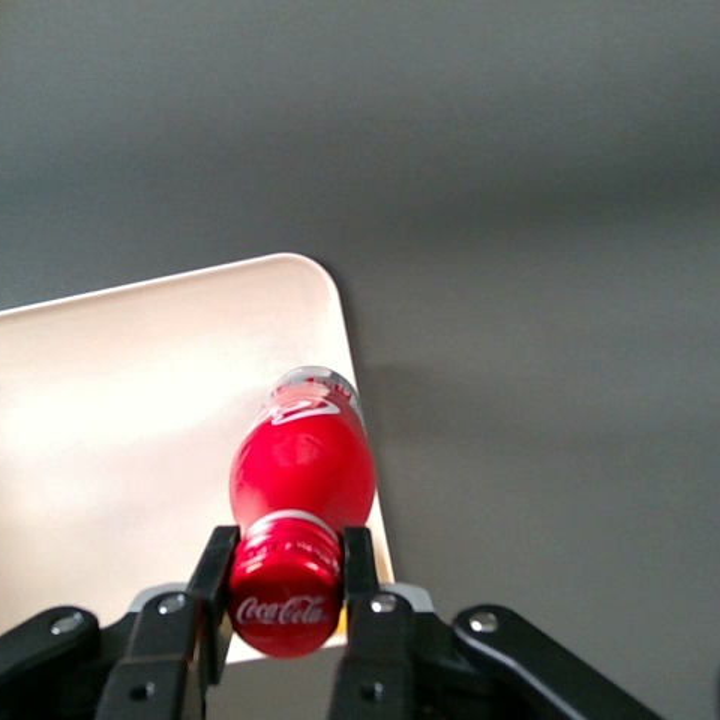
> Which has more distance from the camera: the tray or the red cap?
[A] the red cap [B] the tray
[B]
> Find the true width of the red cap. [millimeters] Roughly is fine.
24mm
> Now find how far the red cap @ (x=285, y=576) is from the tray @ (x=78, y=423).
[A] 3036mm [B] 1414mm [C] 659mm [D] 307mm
[D]
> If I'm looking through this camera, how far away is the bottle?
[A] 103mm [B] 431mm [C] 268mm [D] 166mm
[D]
